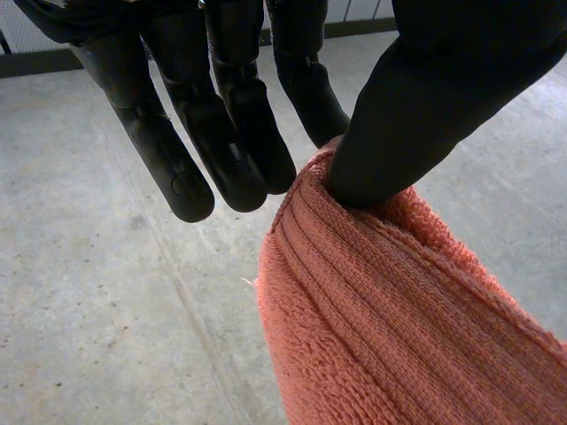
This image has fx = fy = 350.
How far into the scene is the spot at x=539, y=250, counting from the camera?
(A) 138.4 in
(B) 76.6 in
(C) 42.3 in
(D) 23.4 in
C
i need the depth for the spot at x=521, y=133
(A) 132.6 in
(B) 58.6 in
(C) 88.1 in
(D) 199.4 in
B
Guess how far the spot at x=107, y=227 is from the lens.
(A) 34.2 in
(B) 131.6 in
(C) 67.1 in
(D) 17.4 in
A
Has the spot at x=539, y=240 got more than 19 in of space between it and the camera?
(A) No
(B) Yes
B
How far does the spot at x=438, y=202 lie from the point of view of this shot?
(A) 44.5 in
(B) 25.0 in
A
